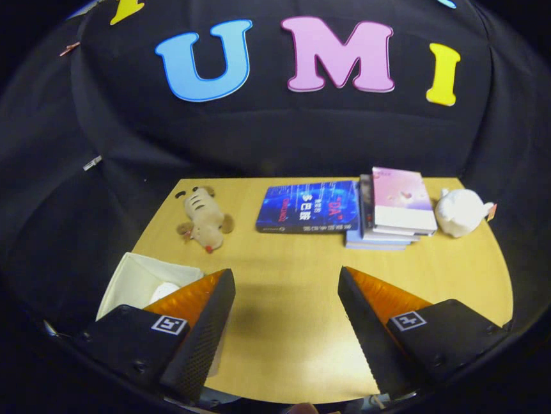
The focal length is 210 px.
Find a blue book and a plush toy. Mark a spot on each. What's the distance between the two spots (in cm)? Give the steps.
Blue book: at (305, 208), depth ≈ 57.6 cm
Plush toy: at (209, 224), depth ≈ 56.4 cm
Difference in the image plane ≈ 27.9 cm
Depth difference = 57.6 − 56.4 = 1.2 cm
Distance = √(difference in the image plane² + depth difference²) = √(27.9² + 1.2²) = 27.9 cm
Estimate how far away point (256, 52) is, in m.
0.525
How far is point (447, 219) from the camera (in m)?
0.440
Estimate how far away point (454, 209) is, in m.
0.434
